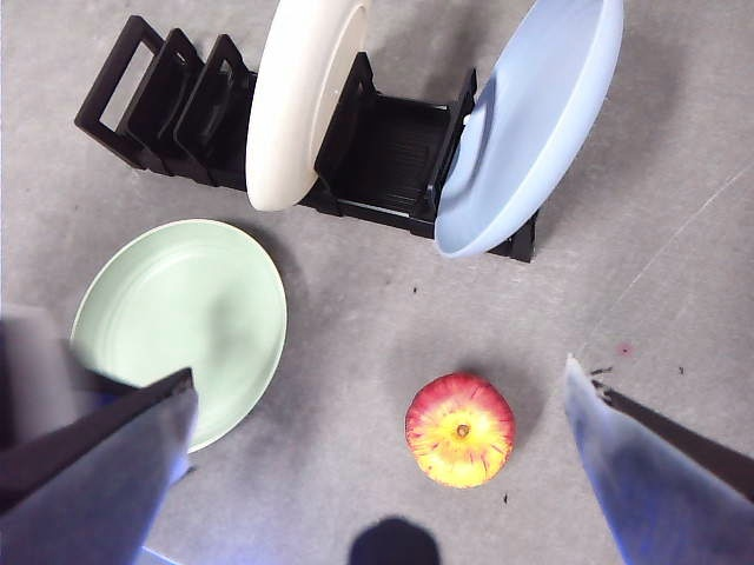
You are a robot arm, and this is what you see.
Along the gripper's pointing direction, how far is the fingertip plane from the green plate seen at column 182, row 324? Answer in a sentence.
In the pointing direction, the distance still to close between the jaws and the green plate seen at column 182, row 324 is 30.4 cm.

Relative to the fingertips, is the cream-white plate seen at column 301, row 100 or the rack seen at column 141, row 95 nearer? Answer in a sentence.
The hand is nearer to either the cream-white plate seen at column 301, row 100 or the rack seen at column 141, row 95, and that one is the cream-white plate.

gripper cam: up or down to line up with the apple seen at column 460, row 431? Answer in a sentence.
In this camera frame, the fingers aim at the apple seen at column 460, row 431 once they move down.

